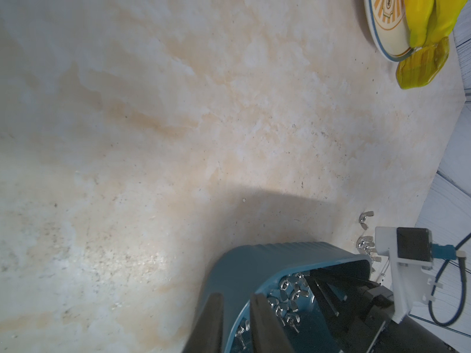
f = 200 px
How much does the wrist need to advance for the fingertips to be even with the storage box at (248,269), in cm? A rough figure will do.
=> ~6 cm
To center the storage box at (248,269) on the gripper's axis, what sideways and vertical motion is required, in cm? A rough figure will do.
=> right: 2 cm, down: 5 cm
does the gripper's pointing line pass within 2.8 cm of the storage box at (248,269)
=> no
